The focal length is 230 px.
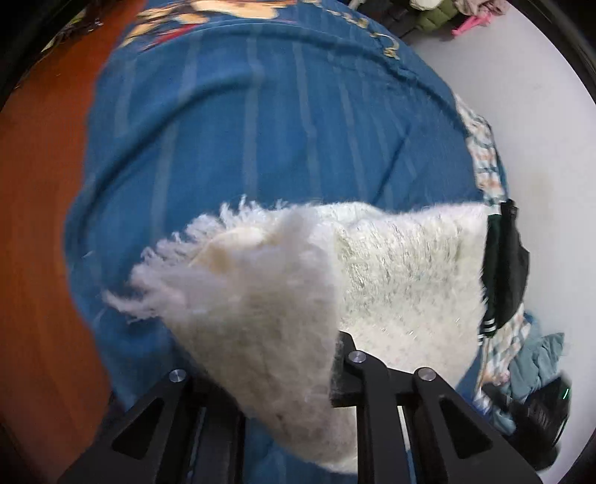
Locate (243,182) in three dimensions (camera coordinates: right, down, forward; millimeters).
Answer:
(-42, -53, 165)

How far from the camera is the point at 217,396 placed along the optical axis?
5.9cm

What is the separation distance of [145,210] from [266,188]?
0.094 metres

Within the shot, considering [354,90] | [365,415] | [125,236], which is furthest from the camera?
[354,90]

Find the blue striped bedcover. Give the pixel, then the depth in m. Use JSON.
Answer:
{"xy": [260, 130], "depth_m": 0.179}

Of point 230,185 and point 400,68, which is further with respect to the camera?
point 400,68

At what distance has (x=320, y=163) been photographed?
207mm

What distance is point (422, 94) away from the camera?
35.9 centimetres

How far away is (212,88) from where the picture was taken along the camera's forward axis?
153mm

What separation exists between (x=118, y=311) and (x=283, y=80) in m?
0.258

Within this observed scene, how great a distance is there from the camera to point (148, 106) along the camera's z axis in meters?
0.127

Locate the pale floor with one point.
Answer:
(539,111)

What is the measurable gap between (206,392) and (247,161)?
6.33 inches

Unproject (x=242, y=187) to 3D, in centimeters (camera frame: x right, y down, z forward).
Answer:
(-4.2, -4.9, 16.4)

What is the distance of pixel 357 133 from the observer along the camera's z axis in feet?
0.790

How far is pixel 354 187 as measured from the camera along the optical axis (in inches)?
8.76

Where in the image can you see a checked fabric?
[482, 148]

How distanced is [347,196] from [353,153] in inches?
2.34

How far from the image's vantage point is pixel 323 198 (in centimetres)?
20.0

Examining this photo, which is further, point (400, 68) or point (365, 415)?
point (400, 68)
